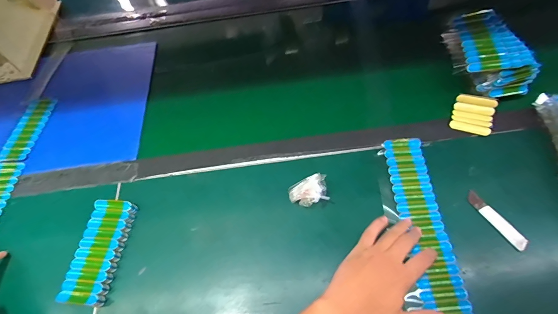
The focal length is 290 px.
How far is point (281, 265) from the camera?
1.403ft

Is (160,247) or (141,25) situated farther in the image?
(141,25)

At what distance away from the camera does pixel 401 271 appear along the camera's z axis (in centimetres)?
36.4

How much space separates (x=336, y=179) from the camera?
486 mm

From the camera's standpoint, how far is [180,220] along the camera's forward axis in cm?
48.0

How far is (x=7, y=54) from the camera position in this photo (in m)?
0.681

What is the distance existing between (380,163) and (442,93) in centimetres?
20.7

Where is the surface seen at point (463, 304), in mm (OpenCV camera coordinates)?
(245, 196, 378)

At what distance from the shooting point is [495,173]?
1.620 feet

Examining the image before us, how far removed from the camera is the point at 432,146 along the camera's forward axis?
0.507 meters

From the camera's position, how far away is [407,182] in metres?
0.468

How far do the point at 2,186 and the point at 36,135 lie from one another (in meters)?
0.114

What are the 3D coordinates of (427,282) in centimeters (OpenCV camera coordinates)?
(20.7, 17.4, 39.8)

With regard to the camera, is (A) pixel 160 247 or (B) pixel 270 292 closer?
(B) pixel 270 292

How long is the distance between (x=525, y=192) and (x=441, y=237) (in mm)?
181

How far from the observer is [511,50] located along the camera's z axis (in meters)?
0.499

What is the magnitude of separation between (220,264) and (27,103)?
55.7cm

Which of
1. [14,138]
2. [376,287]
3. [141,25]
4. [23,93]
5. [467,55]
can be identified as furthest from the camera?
[141,25]

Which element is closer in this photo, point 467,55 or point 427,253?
point 427,253

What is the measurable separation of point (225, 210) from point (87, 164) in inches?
11.46

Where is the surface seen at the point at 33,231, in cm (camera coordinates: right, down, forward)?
(-41.6, 12.6, 50.2)

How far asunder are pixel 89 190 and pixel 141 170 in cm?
9.5

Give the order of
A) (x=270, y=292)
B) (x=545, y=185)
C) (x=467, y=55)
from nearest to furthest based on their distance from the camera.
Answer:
(x=270, y=292) → (x=545, y=185) → (x=467, y=55)
